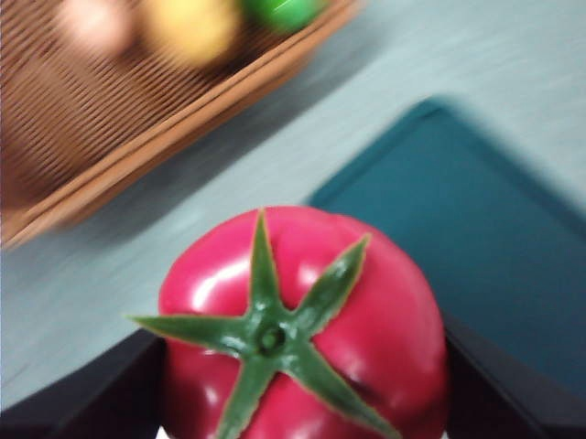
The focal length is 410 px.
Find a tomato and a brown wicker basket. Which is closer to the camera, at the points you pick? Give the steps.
Tomato: at (381, 340), depth ≈ 8.4 cm
Brown wicker basket: at (88, 127), depth ≈ 30.2 cm
Compare the depths: 8.4 < 30.2
Answer: tomato
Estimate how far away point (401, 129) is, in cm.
31.3
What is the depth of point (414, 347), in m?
0.086
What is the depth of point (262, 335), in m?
0.086
